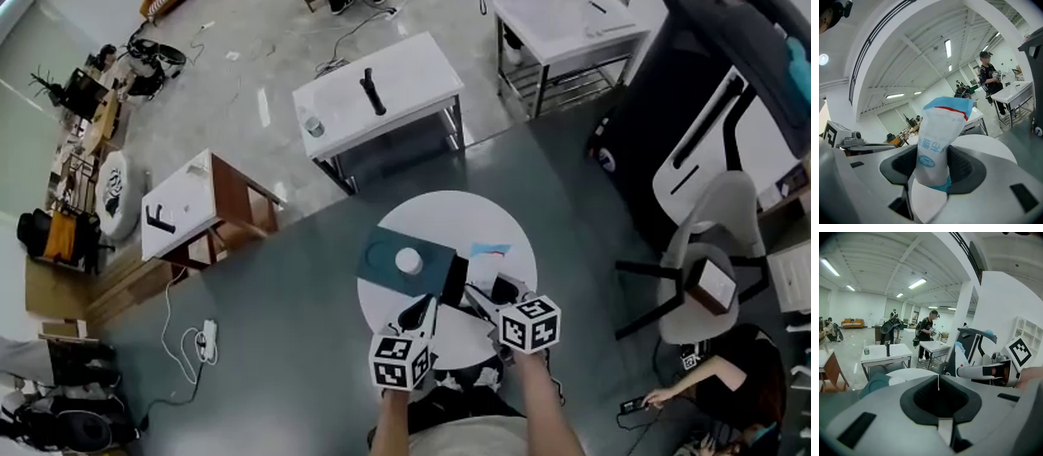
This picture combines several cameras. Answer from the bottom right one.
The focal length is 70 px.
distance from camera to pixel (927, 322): 1.71 meters
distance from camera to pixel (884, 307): 4.63 meters
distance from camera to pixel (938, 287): 2.63 meters
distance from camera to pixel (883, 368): 1.11 meters
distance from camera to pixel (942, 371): 1.50 meters
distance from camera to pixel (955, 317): 1.67 meters
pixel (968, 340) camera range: 1.04 meters
